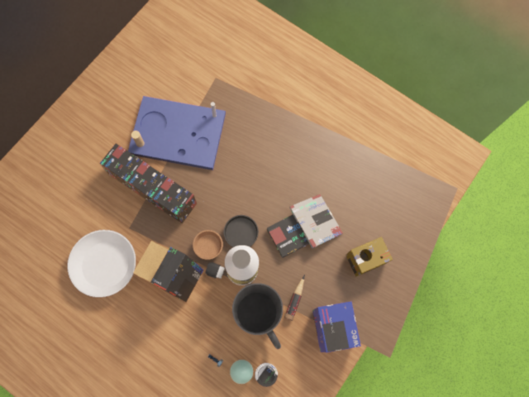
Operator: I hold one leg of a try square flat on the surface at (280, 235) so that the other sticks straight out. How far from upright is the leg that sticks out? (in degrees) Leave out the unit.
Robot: 0
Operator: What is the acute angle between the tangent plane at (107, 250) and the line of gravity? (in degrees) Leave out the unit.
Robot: 90
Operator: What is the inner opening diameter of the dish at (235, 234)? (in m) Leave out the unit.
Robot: 0.061
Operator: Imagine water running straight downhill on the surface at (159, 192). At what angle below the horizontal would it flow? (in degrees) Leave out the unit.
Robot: 0
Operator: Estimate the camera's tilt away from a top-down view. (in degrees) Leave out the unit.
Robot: 16
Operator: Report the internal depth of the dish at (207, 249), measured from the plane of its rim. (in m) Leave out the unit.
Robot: 0.015
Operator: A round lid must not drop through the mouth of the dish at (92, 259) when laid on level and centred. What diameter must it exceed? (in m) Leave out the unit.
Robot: 0.117
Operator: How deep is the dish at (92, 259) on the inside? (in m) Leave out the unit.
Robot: 0.022
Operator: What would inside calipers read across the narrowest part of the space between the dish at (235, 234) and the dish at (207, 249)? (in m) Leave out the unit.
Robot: 0.007
